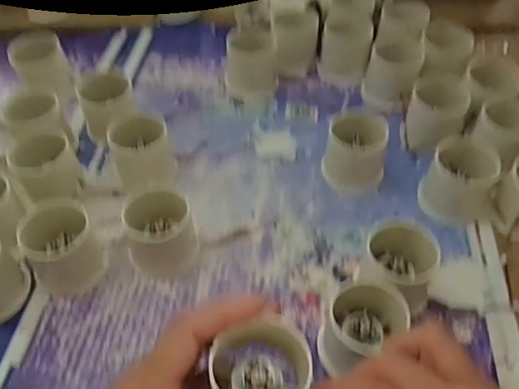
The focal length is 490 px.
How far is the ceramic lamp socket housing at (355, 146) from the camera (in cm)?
43.7
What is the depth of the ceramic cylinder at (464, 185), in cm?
41.8
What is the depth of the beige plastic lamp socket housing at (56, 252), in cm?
37.2
